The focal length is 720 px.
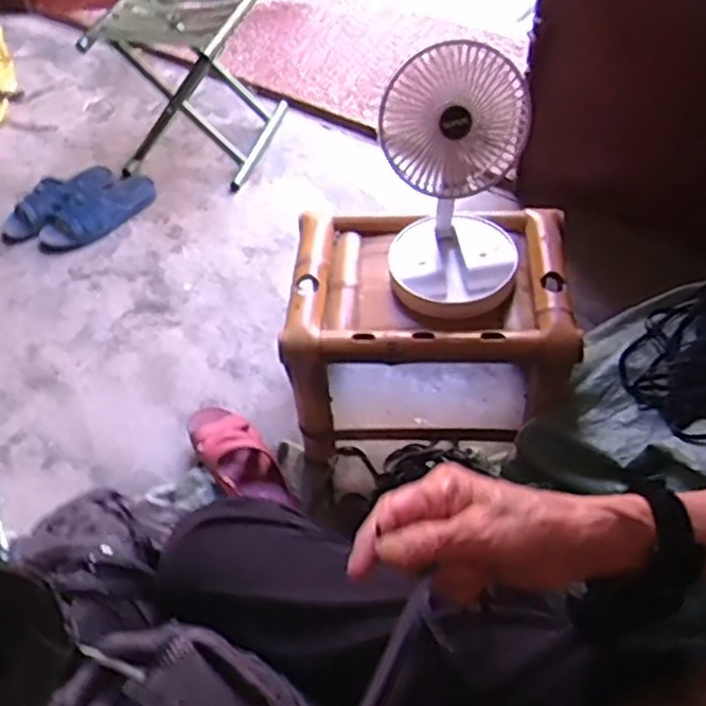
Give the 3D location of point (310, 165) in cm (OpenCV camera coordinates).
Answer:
(-9.3, -40.5, 156.9)

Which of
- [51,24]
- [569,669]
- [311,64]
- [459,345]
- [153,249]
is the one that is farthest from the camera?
[51,24]

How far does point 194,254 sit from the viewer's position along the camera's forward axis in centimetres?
137.5

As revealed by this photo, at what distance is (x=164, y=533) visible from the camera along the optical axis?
605mm

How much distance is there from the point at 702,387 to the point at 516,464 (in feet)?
0.810

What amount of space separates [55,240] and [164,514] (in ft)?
3.066

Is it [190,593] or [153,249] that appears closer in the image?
[190,593]

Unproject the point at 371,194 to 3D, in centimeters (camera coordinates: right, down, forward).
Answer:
(3.8, -32.2, 147.3)

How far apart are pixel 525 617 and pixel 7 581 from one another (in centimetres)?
33.0

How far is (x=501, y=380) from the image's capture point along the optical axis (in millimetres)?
1128

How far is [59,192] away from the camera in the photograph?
142.4cm

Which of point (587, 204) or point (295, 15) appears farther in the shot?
point (295, 15)

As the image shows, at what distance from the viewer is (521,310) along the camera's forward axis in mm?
912

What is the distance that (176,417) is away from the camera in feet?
3.714

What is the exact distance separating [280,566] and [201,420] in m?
0.606

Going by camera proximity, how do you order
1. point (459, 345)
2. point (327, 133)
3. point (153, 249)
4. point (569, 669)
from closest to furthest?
1. point (569, 669)
2. point (459, 345)
3. point (153, 249)
4. point (327, 133)

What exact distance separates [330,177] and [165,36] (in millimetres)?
421

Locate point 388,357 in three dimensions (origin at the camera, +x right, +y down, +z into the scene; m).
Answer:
(0.043, 0.006, 0.881)

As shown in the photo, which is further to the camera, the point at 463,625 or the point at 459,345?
the point at 459,345

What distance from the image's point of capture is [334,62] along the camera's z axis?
185.3 centimetres

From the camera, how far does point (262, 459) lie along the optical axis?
1.008m

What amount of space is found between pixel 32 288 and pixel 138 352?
27.5cm

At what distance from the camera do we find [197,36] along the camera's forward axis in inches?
55.51
